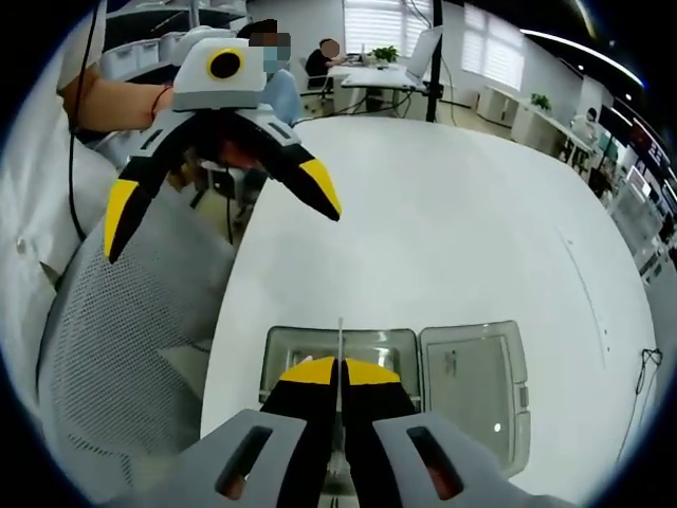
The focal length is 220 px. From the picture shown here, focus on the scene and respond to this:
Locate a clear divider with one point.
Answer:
[340, 342]

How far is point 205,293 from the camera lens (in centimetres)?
23.2

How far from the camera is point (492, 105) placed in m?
2.65

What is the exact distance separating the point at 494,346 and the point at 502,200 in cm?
29.9

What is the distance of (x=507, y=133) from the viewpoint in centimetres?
262.8

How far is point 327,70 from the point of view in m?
2.23

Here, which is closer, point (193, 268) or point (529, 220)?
point (193, 268)

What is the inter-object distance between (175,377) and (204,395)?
4.9cm

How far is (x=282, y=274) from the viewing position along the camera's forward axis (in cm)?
24.9

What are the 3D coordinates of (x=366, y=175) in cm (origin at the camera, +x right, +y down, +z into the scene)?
(4.7, -14.3, 36.3)

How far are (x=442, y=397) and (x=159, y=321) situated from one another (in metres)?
0.28

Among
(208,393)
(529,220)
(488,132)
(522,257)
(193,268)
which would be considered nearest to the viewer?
(208,393)

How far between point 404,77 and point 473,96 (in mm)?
4402

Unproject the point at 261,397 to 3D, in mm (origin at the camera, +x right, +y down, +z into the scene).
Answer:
(-55, 98, 130)

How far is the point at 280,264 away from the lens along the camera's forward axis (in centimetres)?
25.8

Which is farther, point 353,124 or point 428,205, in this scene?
point 353,124

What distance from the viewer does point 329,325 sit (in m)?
0.21

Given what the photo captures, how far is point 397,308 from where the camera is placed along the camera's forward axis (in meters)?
0.22
